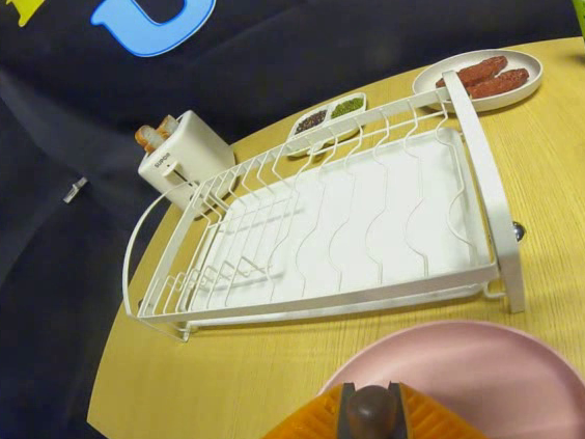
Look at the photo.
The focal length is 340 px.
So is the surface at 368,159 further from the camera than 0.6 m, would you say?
No.
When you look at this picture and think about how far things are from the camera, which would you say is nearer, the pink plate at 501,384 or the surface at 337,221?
It's the pink plate at 501,384.
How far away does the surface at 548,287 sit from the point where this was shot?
About 0.193 m.
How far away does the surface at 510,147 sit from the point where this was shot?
Maybe 0.307 m.
